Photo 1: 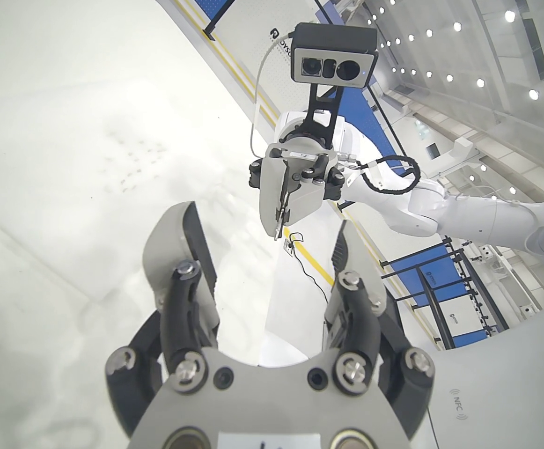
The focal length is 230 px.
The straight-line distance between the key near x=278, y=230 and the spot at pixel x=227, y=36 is 318.3 cm.
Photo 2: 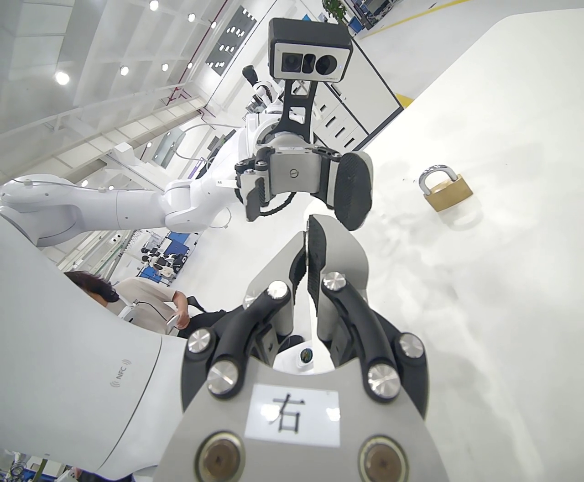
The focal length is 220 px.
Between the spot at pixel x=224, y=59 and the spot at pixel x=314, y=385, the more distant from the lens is the spot at pixel x=224, y=59.
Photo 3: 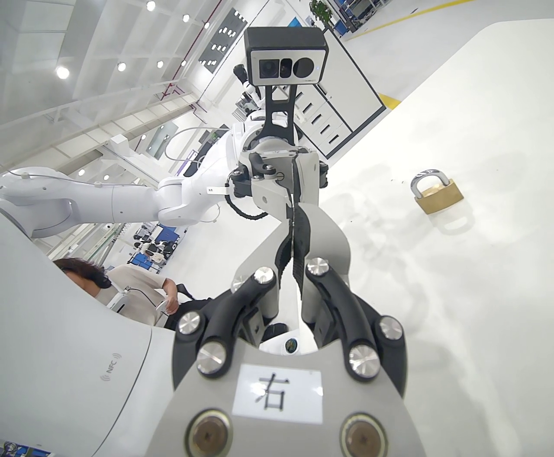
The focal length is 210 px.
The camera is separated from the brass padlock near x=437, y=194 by 23.8 cm.
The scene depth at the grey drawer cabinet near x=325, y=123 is 190.9 cm.
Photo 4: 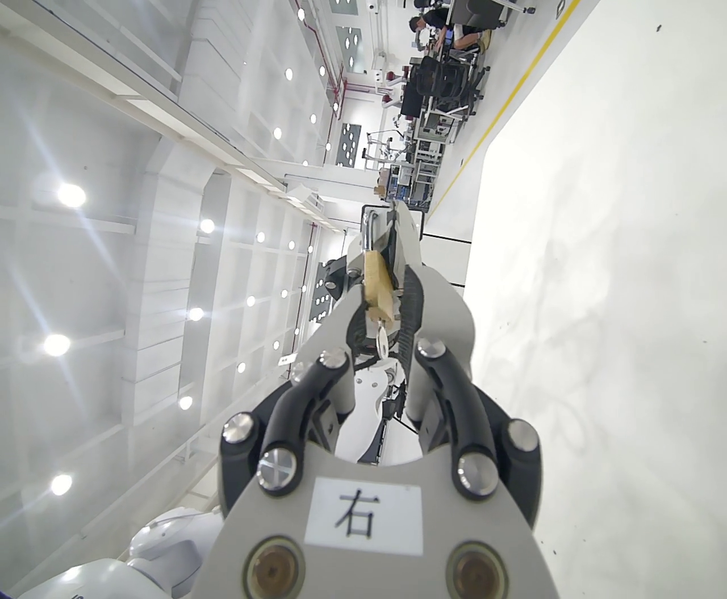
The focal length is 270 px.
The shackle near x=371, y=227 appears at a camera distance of 16.1 cm.
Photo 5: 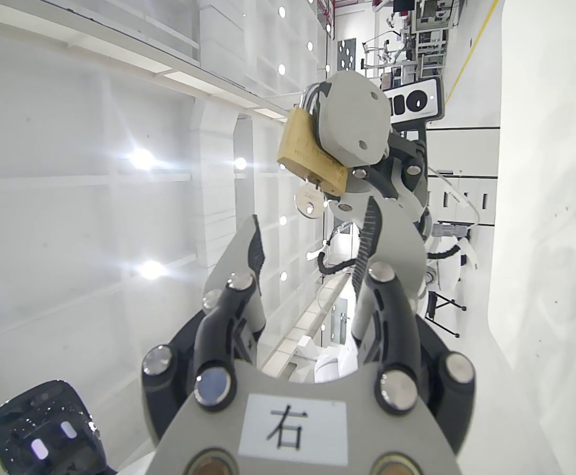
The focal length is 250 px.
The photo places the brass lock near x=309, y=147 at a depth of 13.0 cm.
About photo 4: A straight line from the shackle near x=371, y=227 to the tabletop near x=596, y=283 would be 18.5 cm long.
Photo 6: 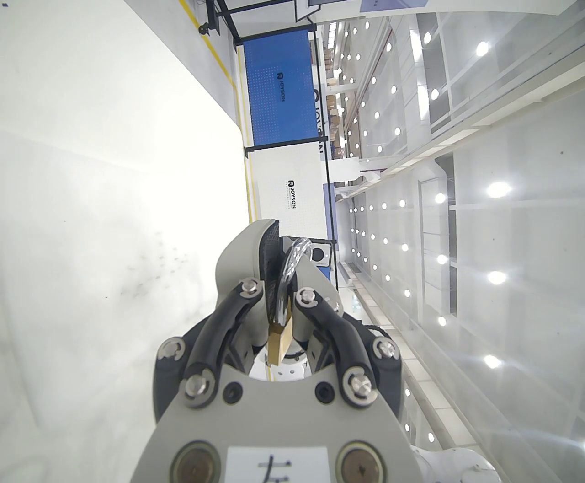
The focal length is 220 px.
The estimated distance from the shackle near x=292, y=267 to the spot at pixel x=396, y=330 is 695.3 cm.
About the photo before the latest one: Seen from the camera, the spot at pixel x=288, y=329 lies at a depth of 569.7 cm.
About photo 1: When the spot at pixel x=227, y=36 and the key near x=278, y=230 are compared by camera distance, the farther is the spot at pixel x=227, y=36.
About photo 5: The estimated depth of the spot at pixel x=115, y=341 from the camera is 275.8 cm.
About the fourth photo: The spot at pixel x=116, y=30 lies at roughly 201.8 cm from the camera.
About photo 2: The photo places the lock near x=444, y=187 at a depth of 25.0 cm.
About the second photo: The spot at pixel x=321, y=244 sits 10.5 cm from the camera.
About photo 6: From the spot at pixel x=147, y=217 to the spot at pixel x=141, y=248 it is 3.7 cm.
